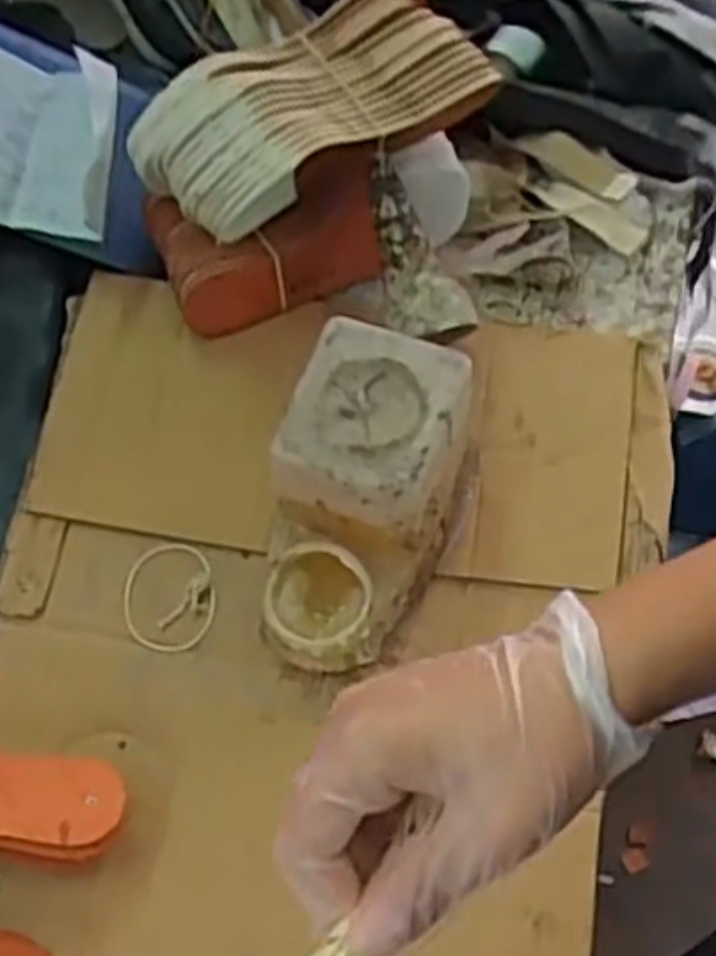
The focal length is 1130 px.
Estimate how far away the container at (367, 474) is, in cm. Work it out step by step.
Endpoints: (403, 334), (307, 671)
True size ≈ 23.2 cm
Size in pixels = √((403 - 307)² + (671 - 334)²) = 350 px
Distance from the camera = focal length × true size / size in pixels = 1130 × 23.2 / 350 = 74.9 cm
